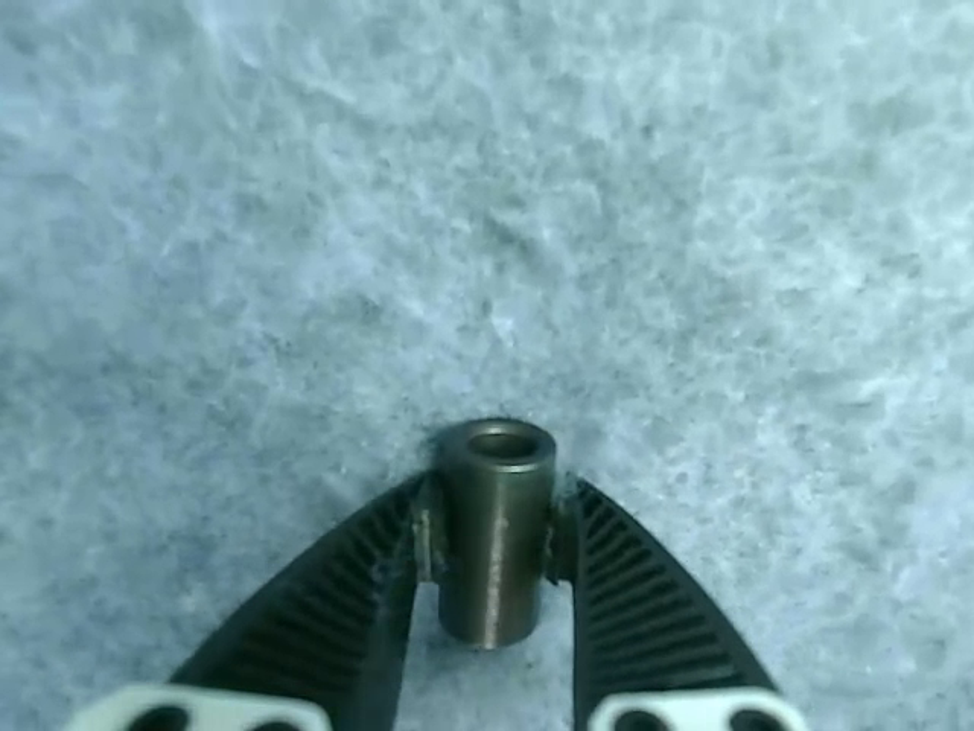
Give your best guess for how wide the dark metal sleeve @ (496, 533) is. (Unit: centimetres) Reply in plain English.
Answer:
Edge to edge, the dark metal sleeve @ (496, 533) spans 1.7cm.
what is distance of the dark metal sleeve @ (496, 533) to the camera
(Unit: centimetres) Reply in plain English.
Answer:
The dark metal sleeve @ (496, 533) has a depth from the camera of 10.8cm.
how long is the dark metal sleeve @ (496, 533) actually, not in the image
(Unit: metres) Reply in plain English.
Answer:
Lengthwise, the dark metal sleeve @ (496, 533) comes in at around 0.038m.
